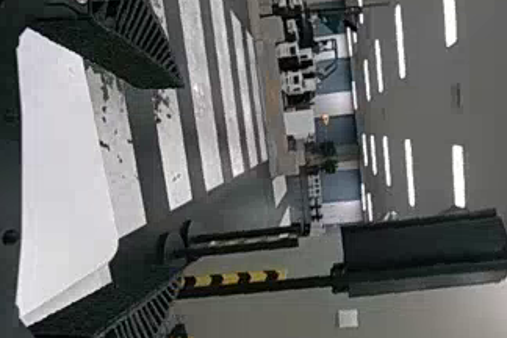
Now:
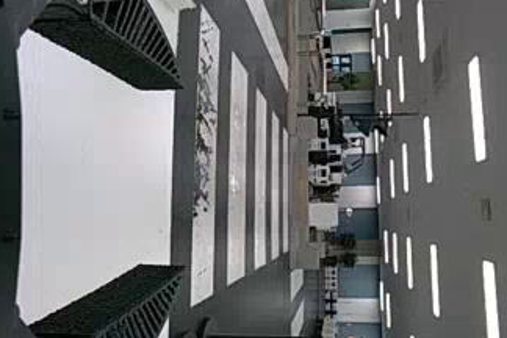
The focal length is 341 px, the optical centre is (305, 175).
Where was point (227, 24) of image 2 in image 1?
out of view
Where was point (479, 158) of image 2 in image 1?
[450, 43]
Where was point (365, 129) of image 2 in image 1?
[333, 24]
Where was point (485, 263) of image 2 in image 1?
[455, 148]
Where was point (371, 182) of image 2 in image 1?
[347, 88]
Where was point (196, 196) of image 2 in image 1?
[156, 101]
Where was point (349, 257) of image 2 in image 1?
[330, 164]
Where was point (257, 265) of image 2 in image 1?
[235, 172]
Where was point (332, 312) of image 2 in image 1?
[318, 216]
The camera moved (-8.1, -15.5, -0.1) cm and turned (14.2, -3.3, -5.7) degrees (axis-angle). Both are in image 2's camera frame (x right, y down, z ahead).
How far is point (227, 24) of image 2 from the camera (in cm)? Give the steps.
Same point in image 1: out of view, so can't triangulate
Estimated depth ≈ 322.5 cm
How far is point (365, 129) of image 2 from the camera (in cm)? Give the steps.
Same point in image 1: (333, 24)
Lens distortion: small
Corrected for the turn = (333, 24) rotated by (-14.2, 3.3, 5.7) degrees = (360, 120)
Disparity in y = 120 − 129 = -9 px, too small to triangulate
Estimated depth ≈ 668.0 cm
